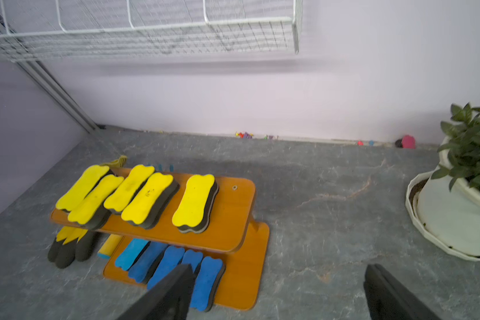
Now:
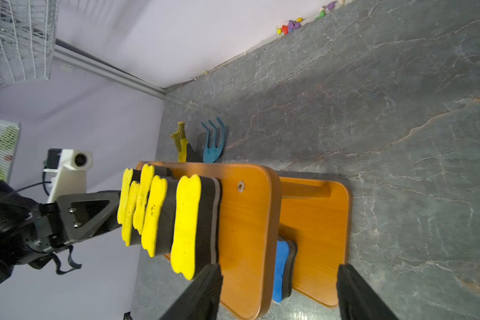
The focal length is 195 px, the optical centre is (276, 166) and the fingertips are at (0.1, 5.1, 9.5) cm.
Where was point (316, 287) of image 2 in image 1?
[235, 296]
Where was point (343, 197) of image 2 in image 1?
[266, 232]
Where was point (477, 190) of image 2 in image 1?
[325, 231]
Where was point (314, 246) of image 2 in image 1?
[240, 265]
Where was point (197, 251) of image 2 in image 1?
[204, 212]
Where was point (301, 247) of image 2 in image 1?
[229, 266]
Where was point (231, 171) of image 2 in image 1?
[227, 180]
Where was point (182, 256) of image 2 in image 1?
[189, 214]
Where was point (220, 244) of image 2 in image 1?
[212, 214]
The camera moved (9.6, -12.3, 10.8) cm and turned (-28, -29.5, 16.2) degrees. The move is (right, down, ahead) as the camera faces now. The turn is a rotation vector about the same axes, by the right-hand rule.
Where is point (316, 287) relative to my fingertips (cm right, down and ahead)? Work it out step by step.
Same point in image 1: (235, 296)
Lens distortion: small
Corrected for the turn = (235, 296) rotated by (28, 29.5, -16.2) degrees = (359, 180)
Disparity in y = 180 - 287 = -107 px
Pixels from centre = 180 - 166 = 14 px
Depth = (focal length · move down - pixels from centre · move ahead) / disparity = (195 · (-12.3) - 14 · 10.8) / (-107) = (-2398.5 - 151.2) / (-107) = -2549.7 / (-107) = 23.8 cm
Right of the camera ≈ 4.9 cm
Down from the camera ≈ 13.8 cm
From the fingertips = (right, down, depth) - fingertips = (4.9, 13.8, 23.8) - (0.1, 5.1, 9.5) = (4.8, 8.7, 14.3) cm
If I closed now, would that point be between the fingertips? no
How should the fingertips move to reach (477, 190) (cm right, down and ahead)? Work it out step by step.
Same point in image 1: (325, 231)
Lens distortion: small, but non-square pixels can throw off triangulation
Depth by eye ≈ 16.7 cm
Right of the camera ≈ 17.3 cm
Down from the camera ≈ 1.9 cm
From the fingertips = (right, down, depth) - fingertips = (17.3, 1.9, 16.7) - (0.1, 5.1, 9.5) = (17.2, -3.2, 7.2) cm
If I closed now, would that point be between the fingertips? no
